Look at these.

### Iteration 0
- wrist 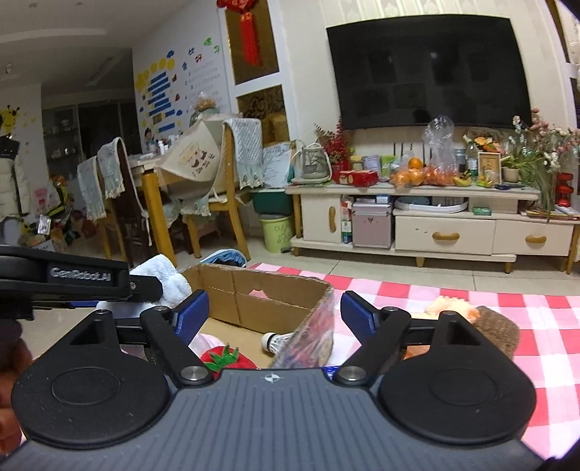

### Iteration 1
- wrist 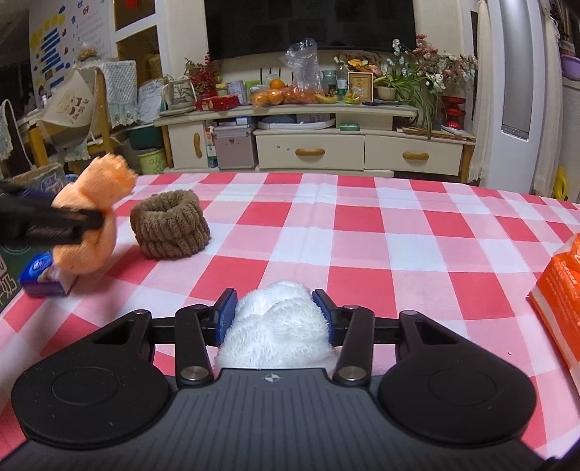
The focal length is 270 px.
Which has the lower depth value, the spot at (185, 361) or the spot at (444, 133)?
The spot at (185, 361) is closer.

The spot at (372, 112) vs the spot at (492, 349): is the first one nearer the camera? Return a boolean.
False

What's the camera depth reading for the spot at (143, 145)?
Its depth is about 1445 millimeters.

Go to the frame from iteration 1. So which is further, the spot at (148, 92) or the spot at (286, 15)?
The spot at (148, 92) lies farther out.

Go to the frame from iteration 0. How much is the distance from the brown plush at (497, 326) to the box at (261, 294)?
About 273 millimeters.

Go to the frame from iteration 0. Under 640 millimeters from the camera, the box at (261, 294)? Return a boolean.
True

